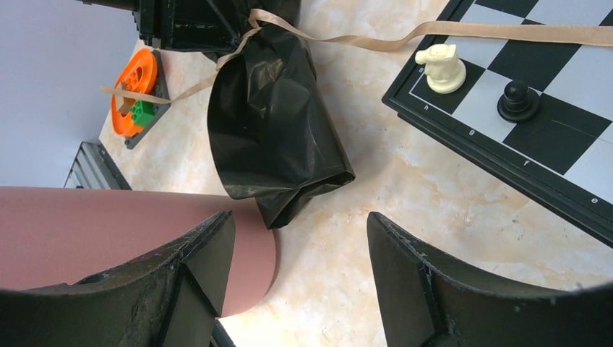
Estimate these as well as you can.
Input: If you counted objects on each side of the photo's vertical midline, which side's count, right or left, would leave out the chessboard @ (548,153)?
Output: left
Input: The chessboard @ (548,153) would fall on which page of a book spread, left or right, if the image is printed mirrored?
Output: left
